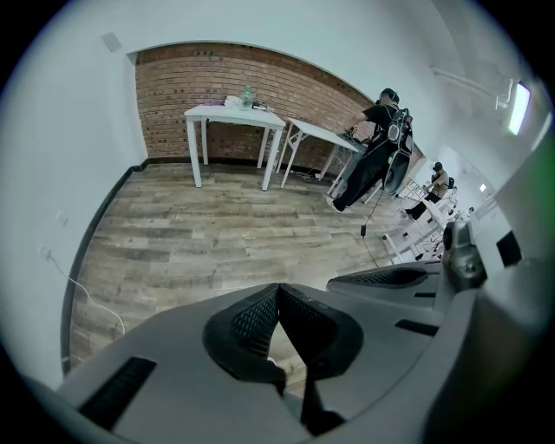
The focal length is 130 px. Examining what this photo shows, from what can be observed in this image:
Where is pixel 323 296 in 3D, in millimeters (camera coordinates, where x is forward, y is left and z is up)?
(77, -31, -49)

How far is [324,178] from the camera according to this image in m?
2.153

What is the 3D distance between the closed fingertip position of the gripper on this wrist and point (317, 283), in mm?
1001

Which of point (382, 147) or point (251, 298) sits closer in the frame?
point (251, 298)

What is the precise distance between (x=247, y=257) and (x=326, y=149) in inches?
74.39

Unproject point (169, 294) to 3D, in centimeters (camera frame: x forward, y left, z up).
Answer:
(62.9, 66.8, -46.4)

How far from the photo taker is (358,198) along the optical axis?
4.806 feet

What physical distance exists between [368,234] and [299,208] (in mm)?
1002

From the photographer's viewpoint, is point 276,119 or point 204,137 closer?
point 276,119

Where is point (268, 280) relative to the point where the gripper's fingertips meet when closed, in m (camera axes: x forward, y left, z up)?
(0.767, 0.058, -0.367)

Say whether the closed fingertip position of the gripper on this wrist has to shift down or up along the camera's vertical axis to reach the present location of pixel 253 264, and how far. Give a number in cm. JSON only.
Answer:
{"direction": "down", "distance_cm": 26.2}

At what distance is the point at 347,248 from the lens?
4.141 feet

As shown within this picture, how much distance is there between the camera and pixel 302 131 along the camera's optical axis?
42.26 inches

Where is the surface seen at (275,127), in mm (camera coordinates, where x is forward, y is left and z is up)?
(958, 1, 777)

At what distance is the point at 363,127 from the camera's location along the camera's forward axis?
151.3cm

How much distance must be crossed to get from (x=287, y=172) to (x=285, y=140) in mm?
435

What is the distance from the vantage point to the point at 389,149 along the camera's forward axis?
34.78 inches

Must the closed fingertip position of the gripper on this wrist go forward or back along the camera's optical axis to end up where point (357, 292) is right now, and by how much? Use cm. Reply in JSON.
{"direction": "back", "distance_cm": 1.8}

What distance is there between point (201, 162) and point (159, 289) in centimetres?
157.4

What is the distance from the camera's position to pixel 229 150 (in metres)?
1.543

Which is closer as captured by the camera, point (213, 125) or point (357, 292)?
point (357, 292)

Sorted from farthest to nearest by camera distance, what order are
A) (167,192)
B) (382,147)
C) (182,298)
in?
(167,192), (382,147), (182,298)

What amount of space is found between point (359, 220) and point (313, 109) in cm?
157.7

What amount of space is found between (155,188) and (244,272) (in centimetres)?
131.7

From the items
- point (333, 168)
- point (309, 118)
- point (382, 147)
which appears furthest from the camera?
point (333, 168)

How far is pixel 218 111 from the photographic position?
830 millimetres

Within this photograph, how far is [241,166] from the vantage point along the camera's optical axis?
171.2 centimetres
